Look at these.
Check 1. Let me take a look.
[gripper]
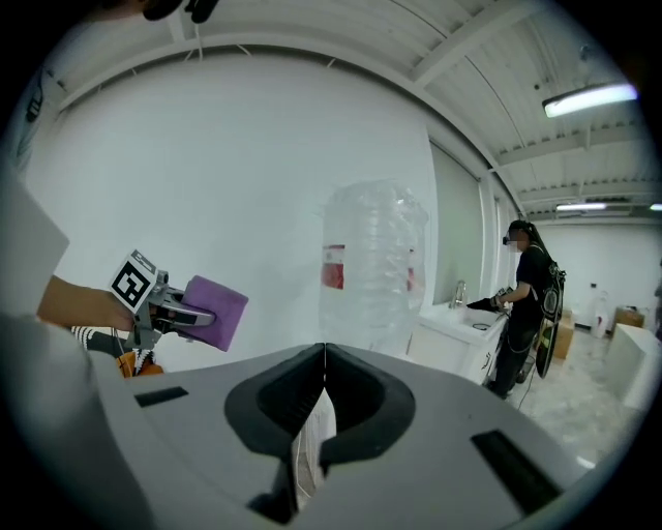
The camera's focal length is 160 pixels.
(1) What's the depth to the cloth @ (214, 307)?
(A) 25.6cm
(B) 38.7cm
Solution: A
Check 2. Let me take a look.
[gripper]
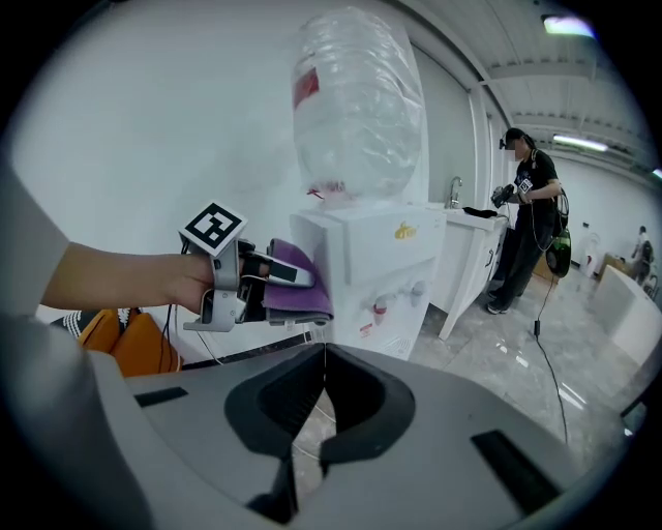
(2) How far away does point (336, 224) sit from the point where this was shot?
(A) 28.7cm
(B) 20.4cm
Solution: B
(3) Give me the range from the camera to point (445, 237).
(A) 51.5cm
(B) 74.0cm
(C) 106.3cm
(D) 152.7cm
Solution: B
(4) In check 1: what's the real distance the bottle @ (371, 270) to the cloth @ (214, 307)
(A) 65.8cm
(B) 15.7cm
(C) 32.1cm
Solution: C
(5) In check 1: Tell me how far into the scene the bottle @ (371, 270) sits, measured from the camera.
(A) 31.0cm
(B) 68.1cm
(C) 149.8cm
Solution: A
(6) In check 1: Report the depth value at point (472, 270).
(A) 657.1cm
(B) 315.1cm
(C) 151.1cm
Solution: C
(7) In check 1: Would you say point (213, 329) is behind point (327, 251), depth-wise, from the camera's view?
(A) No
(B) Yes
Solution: A
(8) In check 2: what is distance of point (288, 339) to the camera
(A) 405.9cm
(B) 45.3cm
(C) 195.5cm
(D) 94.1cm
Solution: D
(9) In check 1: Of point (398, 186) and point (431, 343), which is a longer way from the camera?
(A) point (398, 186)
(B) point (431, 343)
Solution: B
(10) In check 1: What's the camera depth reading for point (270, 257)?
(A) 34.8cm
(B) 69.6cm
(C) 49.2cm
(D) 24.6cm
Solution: B
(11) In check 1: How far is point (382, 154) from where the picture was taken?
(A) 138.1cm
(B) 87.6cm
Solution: B
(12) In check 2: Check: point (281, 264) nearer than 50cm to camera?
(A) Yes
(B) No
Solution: A
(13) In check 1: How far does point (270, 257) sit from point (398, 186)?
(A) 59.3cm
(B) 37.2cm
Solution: A
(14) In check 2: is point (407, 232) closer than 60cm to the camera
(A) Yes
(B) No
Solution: A
